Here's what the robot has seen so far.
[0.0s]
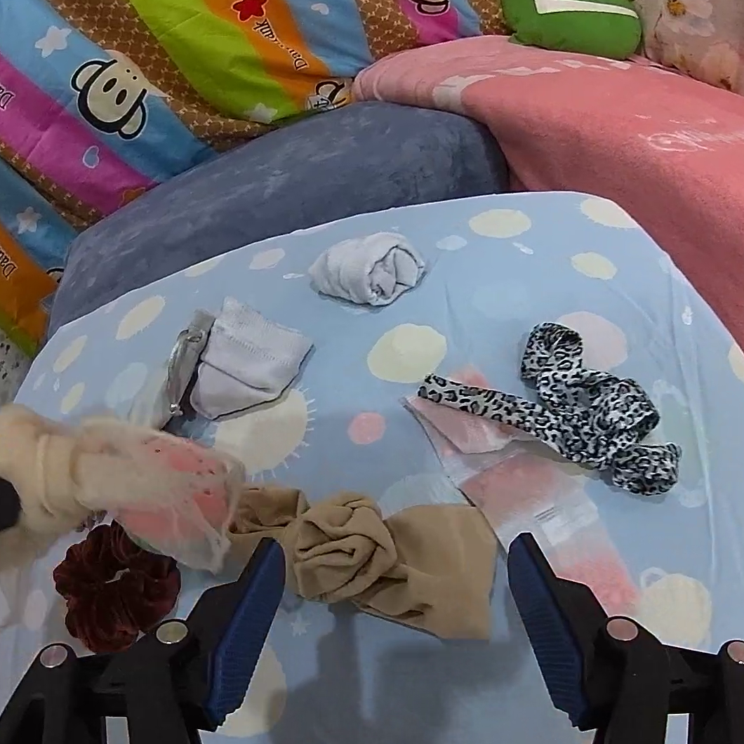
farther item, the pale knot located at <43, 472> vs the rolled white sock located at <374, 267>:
rolled white sock
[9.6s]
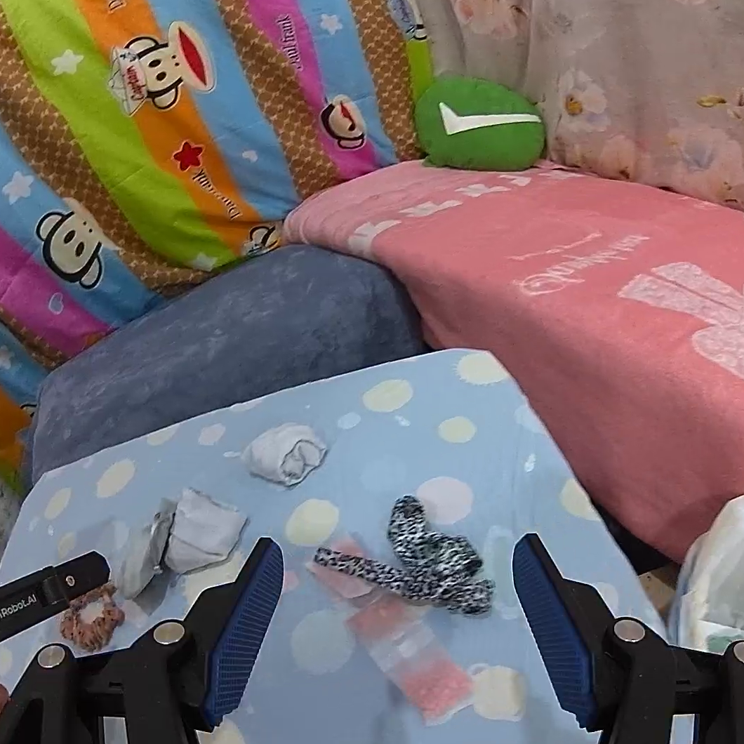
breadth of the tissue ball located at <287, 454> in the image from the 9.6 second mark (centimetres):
6.3
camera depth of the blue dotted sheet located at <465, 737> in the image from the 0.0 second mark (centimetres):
13.3
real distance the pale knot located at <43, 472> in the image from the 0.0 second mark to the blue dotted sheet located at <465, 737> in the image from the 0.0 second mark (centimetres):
17.5
